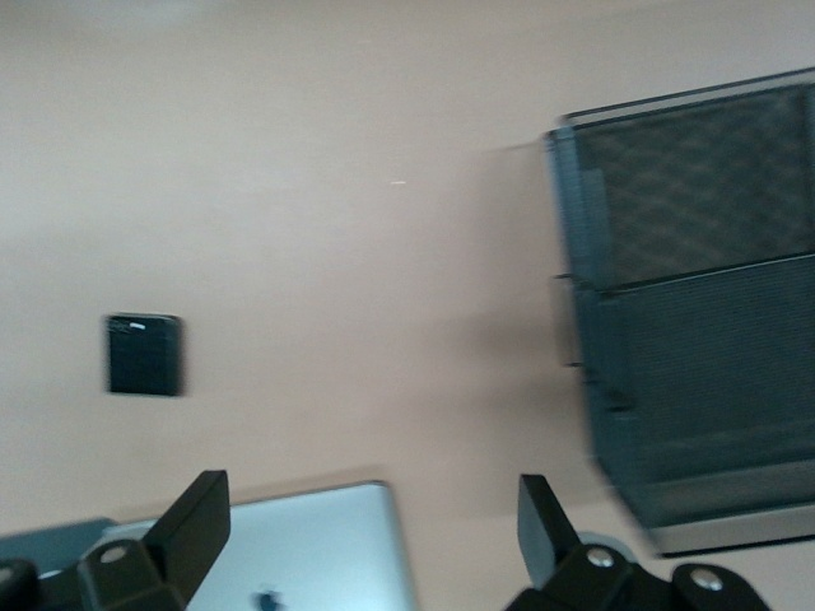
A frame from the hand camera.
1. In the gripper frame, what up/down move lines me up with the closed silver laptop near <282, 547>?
23.6 centimetres down.
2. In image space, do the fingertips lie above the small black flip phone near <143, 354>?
No.
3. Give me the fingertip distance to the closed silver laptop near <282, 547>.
42.6 centimetres.
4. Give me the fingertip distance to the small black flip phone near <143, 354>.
42.3 centimetres.
